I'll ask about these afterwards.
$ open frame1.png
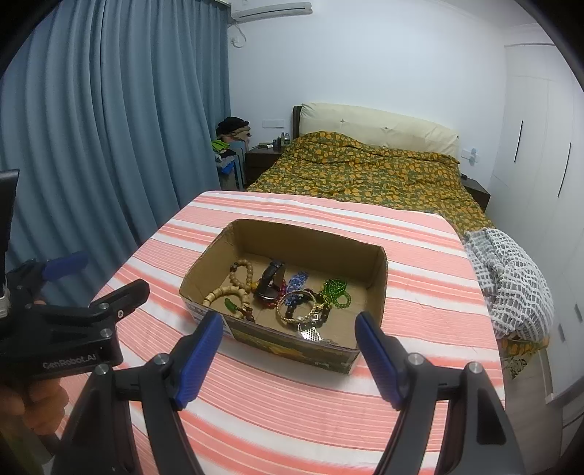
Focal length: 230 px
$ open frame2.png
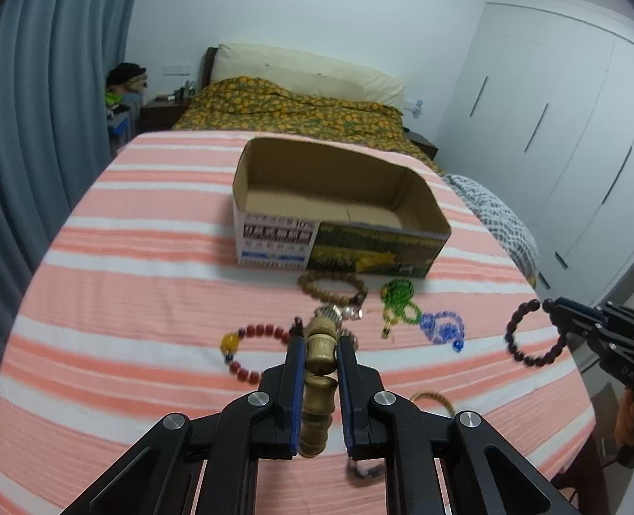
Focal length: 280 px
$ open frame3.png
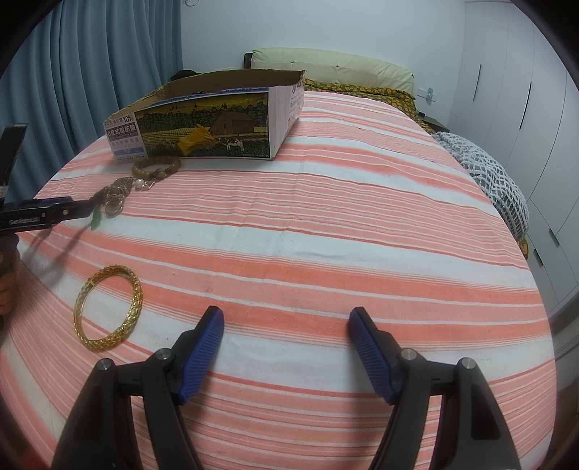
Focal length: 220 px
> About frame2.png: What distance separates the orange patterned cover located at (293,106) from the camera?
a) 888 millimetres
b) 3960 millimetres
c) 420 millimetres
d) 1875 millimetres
d
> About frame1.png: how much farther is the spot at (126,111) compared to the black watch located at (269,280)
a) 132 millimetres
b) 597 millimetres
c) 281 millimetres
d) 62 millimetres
b
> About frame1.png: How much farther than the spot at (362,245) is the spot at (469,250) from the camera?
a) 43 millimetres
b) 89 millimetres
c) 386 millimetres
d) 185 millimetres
c
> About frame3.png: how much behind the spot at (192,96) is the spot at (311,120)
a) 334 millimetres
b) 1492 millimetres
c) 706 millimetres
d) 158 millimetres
d
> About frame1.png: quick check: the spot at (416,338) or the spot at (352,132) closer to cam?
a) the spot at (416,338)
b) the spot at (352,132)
a
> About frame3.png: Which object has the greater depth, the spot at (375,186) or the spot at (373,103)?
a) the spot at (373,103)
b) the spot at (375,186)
a
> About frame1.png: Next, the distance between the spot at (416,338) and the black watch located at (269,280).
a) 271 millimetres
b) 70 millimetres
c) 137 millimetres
a
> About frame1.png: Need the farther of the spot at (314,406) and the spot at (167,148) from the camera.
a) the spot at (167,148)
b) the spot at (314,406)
a
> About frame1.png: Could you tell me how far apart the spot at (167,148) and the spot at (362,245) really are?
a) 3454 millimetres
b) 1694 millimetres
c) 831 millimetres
b
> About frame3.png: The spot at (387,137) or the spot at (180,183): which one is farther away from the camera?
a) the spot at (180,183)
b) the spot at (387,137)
b
